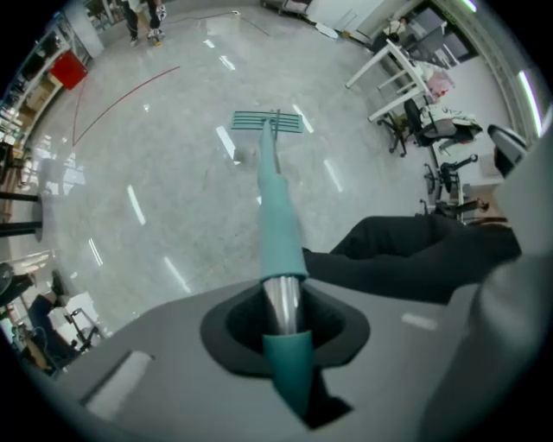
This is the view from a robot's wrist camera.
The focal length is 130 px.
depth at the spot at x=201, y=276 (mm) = 626
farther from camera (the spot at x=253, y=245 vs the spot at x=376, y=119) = spot at x=376, y=119
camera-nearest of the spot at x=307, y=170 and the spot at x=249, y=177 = spot at x=249, y=177
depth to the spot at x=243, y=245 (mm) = 700
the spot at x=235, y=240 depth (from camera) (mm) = 686
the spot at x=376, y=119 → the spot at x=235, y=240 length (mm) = 1873
